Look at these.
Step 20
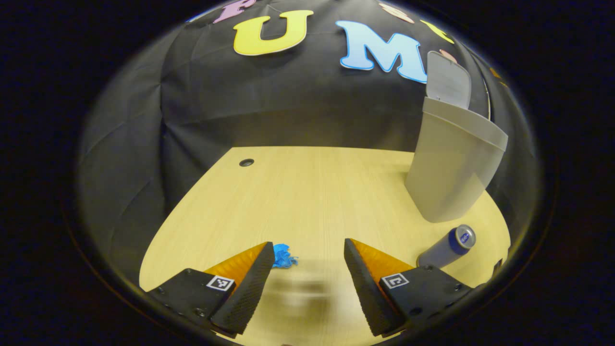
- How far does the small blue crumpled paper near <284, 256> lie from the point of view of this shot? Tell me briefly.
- I'd estimate 22.8 cm.
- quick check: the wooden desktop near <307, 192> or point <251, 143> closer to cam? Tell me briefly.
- I'd say the wooden desktop near <307, 192>.
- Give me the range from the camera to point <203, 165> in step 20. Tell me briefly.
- The camera is 73.6 cm from point <203, 165> in step 20.
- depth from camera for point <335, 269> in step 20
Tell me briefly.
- Around 21.3 cm.
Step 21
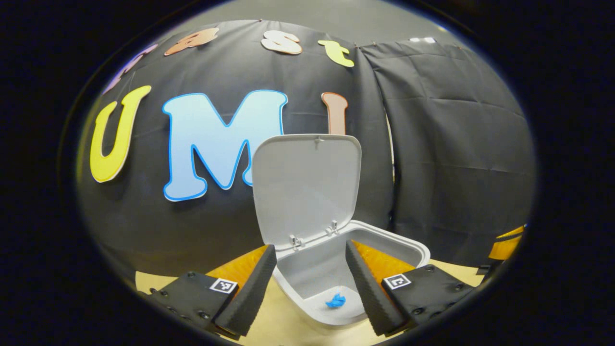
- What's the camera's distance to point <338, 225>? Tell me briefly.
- Looks like 29.7 cm.
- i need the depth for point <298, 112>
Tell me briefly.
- I'd estimate 47.7 cm.
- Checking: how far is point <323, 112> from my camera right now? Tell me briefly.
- Estimated at 53.3 cm.
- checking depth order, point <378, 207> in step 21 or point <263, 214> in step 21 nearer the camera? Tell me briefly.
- Should be point <263, 214> in step 21.
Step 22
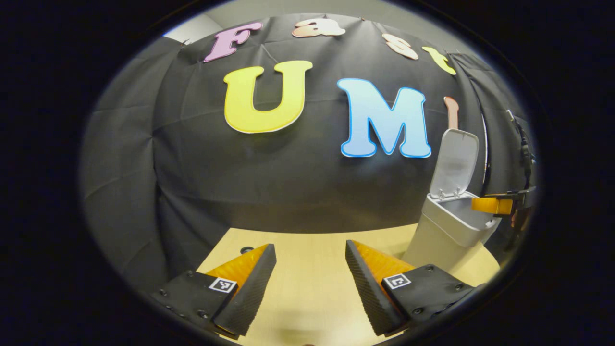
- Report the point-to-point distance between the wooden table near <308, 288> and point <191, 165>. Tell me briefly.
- My estimate is 68.9 cm.
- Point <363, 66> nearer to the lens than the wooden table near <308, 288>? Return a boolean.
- False
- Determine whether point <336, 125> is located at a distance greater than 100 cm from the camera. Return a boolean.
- False
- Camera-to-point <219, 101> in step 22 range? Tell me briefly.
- Approximately 47.1 cm.
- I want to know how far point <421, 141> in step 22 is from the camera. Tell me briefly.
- It's roughly 47.0 cm from the lens.
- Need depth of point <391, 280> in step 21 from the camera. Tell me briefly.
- Point <391, 280> in step 21 sits about 6.0 cm away.
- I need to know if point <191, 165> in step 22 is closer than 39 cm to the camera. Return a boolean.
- False
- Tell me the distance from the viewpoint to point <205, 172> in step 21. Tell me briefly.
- 33.9 cm.
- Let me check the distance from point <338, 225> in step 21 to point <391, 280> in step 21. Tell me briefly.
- About 24.2 cm apart.
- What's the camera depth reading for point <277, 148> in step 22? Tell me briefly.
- It's 51.7 cm away.
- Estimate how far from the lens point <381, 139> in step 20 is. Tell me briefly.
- 57.2 cm, roughly.
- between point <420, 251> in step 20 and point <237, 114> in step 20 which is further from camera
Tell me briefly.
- I think point <237, 114> in step 20.
